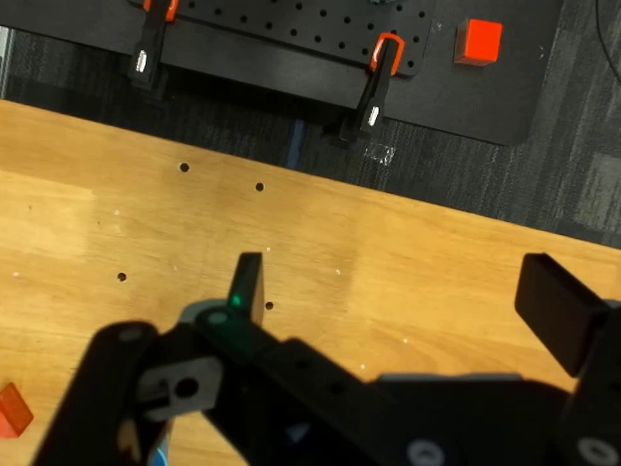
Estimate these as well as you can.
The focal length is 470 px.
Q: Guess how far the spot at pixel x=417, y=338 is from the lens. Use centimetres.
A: 55.9
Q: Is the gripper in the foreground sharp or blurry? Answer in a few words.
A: Somewhat blurry
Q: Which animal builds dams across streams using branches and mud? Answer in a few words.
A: The beaver
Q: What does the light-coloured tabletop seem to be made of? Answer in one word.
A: Wood
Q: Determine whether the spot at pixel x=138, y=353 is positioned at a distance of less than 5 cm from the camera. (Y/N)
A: N
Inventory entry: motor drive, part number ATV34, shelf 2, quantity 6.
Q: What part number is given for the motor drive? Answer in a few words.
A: ATV34
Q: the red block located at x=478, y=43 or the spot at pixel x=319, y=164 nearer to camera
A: red block located at x=478, y=43
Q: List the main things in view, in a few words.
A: Gripper, tabletop, clamps, red blocks, black board, carpet
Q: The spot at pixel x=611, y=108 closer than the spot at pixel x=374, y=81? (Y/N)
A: N
